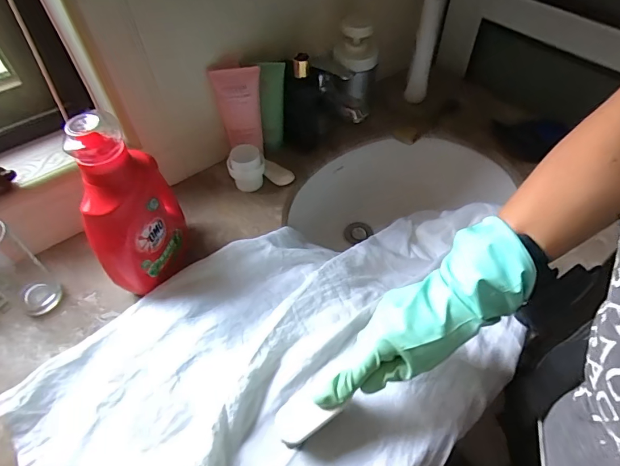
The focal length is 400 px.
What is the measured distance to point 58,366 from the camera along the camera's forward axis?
18.89 inches

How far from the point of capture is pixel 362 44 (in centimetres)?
69.3

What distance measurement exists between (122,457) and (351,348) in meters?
0.272

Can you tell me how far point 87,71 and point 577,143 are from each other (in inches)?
22.74

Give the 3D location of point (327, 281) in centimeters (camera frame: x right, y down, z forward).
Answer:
(2.4, 6.6, 54.5)

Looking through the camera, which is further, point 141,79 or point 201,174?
point 201,174

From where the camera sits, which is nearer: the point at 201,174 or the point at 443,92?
the point at 201,174

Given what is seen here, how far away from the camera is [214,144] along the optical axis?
0.713 meters

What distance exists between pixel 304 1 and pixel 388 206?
1.309ft

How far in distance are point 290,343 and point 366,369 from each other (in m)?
0.127

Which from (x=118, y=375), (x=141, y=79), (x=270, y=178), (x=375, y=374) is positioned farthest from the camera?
(x=270, y=178)

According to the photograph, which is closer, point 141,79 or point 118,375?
point 118,375

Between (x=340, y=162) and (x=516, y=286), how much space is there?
0.462 m

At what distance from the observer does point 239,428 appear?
1.422 ft

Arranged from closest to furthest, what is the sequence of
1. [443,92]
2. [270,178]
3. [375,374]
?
[375,374]
[270,178]
[443,92]

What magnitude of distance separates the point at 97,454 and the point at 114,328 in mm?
146

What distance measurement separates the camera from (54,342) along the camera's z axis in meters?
0.522

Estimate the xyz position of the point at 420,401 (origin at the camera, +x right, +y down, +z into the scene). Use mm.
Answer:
(126, 192, 457)

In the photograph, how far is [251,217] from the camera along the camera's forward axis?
63.8 cm

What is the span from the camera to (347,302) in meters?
0.532

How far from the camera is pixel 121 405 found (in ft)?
1.457

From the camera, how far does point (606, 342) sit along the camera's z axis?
248 millimetres

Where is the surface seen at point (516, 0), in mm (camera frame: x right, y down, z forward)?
(377, -425, 731)
